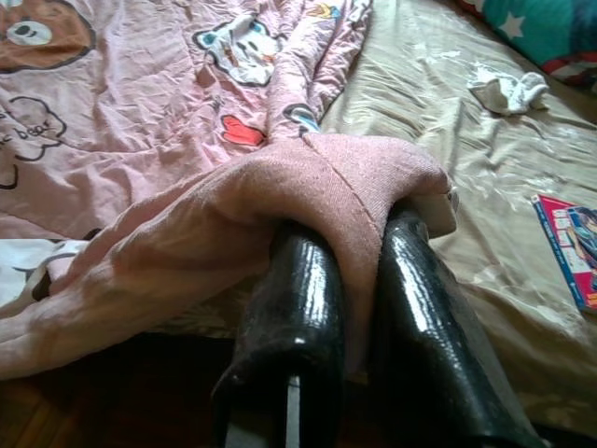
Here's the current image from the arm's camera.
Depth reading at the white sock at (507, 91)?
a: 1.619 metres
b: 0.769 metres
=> b: 0.769 metres
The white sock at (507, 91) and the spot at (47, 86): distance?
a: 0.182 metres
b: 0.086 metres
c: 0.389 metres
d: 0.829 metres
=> d: 0.829 metres
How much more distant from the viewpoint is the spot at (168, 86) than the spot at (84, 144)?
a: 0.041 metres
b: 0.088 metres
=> b: 0.088 metres
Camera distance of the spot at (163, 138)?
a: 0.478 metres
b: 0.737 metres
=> a: 0.478 metres
